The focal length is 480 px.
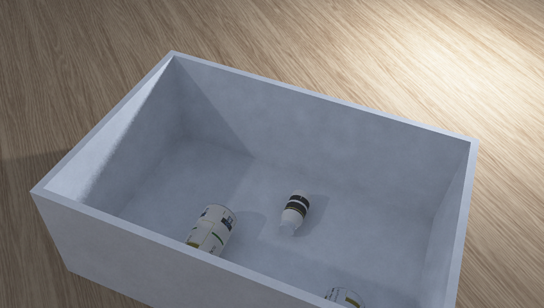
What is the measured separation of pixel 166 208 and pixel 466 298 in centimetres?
58.4

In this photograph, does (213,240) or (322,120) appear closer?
(213,240)

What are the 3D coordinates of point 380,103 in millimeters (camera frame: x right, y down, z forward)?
(274, -128, 1222)

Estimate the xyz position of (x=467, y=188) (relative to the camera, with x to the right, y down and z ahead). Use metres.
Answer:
(0.302, 0.054, 0.743)

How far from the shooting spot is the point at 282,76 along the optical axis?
4.202 ft

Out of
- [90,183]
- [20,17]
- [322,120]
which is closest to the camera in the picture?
[90,183]

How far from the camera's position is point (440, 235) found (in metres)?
0.817

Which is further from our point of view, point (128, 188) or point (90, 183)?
point (128, 188)

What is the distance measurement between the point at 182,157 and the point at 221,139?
93 mm

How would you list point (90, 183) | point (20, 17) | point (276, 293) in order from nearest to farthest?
point (276, 293) → point (90, 183) → point (20, 17)

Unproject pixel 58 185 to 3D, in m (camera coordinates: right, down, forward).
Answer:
(-0.326, 0.048, 0.735)

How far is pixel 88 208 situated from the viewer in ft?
2.233

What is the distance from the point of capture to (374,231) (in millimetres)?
942

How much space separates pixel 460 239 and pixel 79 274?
63.3 cm

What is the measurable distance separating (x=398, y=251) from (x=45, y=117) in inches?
33.11

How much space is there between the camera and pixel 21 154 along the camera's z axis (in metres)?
1.039

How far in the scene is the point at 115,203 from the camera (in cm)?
91.4

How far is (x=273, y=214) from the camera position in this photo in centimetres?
95.9

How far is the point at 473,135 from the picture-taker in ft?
3.791

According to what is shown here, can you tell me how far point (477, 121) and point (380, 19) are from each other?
494mm

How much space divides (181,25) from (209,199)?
26.29 inches

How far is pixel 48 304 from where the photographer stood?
80.9 cm

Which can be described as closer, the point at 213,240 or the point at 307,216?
the point at 213,240
